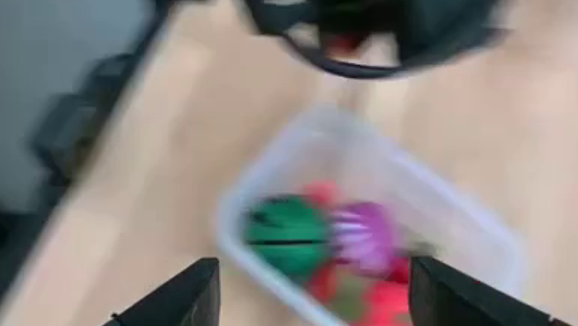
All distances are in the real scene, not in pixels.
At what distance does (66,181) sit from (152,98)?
9.5cm

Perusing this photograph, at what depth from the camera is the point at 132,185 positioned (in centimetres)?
35.5

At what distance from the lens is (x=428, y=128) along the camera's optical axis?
428mm

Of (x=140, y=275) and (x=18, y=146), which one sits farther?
(x=18, y=146)

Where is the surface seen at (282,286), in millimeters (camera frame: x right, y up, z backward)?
(-4, -70, -271)

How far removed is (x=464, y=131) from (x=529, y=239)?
0.105 meters

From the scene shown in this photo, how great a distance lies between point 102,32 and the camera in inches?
51.52

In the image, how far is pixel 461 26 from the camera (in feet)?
0.807

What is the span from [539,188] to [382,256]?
0.612 ft

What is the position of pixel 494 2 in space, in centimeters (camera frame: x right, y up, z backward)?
(10.4, 8.2, -25.7)

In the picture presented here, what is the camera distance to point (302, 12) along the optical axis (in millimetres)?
265

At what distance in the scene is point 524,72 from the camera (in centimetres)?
47.5

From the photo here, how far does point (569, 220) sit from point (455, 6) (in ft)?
0.856

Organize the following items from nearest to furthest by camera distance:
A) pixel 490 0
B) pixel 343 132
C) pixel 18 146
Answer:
pixel 490 0 < pixel 343 132 < pixel 18 146

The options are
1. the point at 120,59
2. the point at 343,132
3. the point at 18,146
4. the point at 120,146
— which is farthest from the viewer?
the point at 18,146

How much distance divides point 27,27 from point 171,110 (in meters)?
1.124

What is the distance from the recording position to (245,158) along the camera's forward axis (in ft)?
1.254

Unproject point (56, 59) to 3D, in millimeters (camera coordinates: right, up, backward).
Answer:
(-607, 269, -1251)

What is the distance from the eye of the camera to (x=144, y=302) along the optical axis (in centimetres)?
7.8

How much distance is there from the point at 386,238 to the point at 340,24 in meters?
0.142

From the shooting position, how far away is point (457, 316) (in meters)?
0.082
